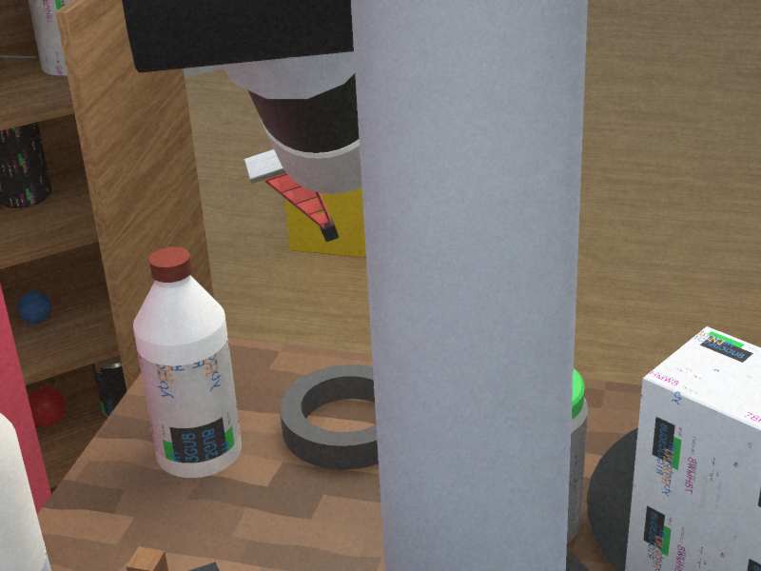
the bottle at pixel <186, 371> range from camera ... 34.6 in.
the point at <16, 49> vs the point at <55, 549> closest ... The point at <55, 549>.
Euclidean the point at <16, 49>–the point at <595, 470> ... 47.9 in.
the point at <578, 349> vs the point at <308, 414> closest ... The point at <308, 414>.
